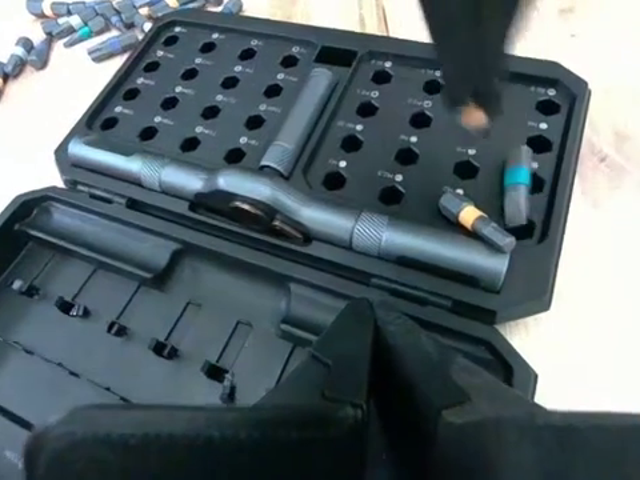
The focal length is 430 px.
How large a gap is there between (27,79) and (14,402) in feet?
0.531

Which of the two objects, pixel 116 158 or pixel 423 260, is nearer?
pixel 423 260

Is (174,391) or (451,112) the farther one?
(451,112)

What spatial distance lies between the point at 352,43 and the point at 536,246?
9.8 cm

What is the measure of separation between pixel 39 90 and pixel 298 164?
15.2cm

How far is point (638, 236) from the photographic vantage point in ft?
0.436

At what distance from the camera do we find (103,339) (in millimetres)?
126

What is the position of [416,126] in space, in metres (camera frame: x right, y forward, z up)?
(0.033, 0.147, 0.039)

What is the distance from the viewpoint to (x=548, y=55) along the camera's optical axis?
0.173 meters

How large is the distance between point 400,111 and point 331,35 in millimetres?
46

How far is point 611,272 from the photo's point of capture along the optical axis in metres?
0.129

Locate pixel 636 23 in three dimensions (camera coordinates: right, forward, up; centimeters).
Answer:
(13.0, 17.7, 8.9)

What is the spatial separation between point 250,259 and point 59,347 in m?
0.063

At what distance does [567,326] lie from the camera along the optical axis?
122 mm

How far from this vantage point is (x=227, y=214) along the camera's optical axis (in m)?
0.131

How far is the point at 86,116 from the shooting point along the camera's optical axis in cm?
15.4

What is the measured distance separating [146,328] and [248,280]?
3.3 centimetres

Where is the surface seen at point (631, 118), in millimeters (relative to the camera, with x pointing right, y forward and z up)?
(111, 155, 44)

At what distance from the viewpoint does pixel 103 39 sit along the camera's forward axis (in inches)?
8.60

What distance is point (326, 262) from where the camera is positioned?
12.3 centimetres
